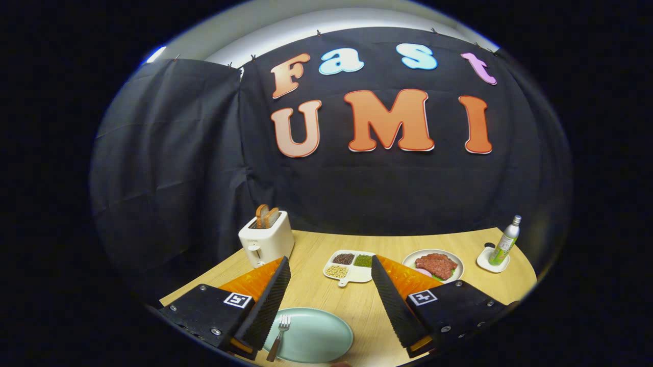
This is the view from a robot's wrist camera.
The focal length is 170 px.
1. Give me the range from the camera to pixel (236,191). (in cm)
That's 91.2 cm.
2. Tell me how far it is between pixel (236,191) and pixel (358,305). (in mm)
My estimate is 932 mm.
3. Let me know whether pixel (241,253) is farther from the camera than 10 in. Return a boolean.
true
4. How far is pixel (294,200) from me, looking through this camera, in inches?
The depth is 34.9 in.
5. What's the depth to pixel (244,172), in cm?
I'd say 95.5 cm.
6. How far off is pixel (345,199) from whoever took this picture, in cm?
The camera is 77.2 cm from pixel (345,199).
